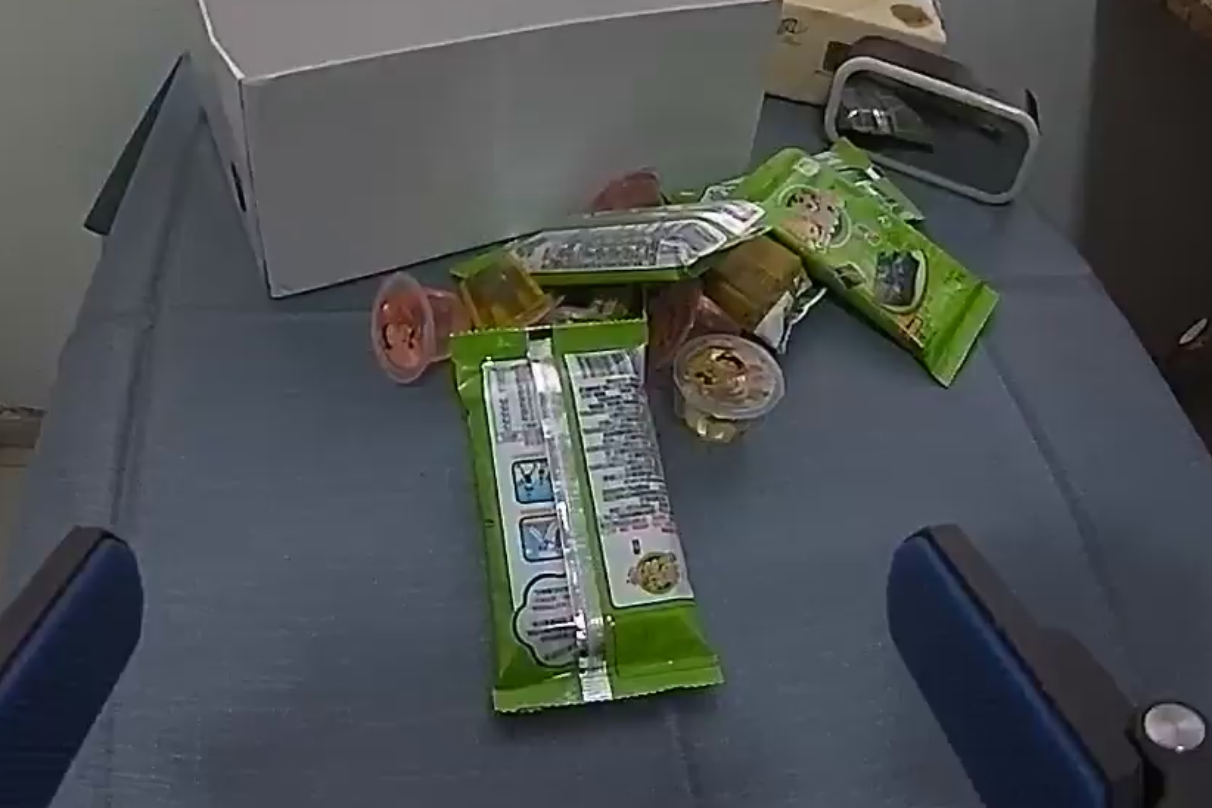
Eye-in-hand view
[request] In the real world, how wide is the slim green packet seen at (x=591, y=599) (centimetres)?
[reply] Approx. 7 cm.
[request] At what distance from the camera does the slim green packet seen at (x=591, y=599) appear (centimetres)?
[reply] Approx. 30 cm.
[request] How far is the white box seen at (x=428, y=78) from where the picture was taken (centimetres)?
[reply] Approx. 39 cm.
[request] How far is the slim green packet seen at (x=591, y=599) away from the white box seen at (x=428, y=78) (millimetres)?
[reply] Approx. 228 mm.
